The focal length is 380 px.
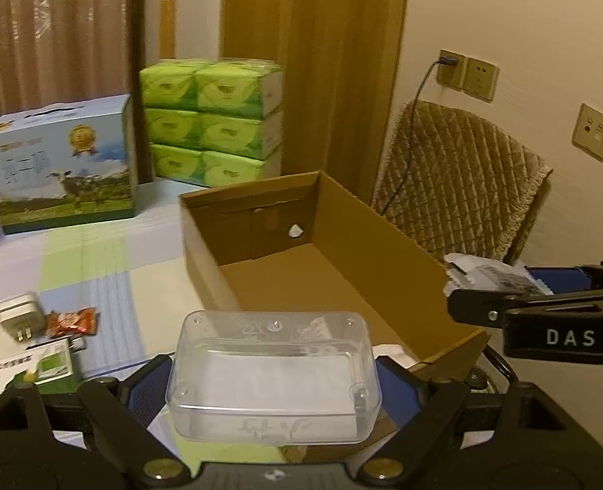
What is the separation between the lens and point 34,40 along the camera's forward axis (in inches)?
37.52

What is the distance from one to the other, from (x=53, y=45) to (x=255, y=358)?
1445 millimetres

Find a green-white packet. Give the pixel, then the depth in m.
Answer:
[48, 365], 0.326 m

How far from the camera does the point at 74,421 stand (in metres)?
0.076

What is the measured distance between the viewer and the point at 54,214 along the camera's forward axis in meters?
0.564

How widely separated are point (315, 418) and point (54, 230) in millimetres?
645

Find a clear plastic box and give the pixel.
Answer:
(272, 375)

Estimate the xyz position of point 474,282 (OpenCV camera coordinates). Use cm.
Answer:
(9.7, 1.9, 19.5)

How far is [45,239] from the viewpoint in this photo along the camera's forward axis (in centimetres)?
54.9

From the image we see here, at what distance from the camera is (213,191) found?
466 mm

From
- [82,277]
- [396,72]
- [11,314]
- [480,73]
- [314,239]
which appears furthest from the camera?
[396,72]

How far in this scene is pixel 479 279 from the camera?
19.5 centimetres

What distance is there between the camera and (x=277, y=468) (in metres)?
0.059

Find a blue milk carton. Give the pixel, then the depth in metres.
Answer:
(63, 166), 0.526 metres

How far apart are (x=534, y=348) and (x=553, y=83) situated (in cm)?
72.6

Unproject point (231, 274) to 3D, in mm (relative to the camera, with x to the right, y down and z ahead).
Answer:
(-100, 41, 531)

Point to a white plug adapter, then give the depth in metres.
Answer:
(20, 320), 0.357 metres

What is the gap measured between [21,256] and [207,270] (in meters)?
0.386

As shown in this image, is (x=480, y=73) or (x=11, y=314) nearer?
(x=11, y=314)

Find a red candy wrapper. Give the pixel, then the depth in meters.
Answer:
[75, 323], 0.401 meters

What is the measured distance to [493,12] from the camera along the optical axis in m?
0.644

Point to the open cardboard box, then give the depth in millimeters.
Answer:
(335, 272), 559 millimeters

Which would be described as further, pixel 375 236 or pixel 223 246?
pixel 223 246
